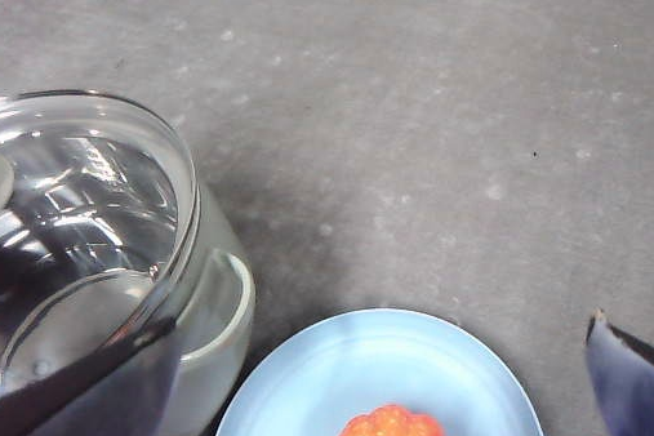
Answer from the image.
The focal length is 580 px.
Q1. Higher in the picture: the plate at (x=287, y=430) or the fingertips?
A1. the fingertips

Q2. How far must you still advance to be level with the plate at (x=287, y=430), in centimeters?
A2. approximately 18.7 cm

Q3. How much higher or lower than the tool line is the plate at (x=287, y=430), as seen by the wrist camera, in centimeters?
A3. down 19.1 cm

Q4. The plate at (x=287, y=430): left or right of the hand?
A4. left

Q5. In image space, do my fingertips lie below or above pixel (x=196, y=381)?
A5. above

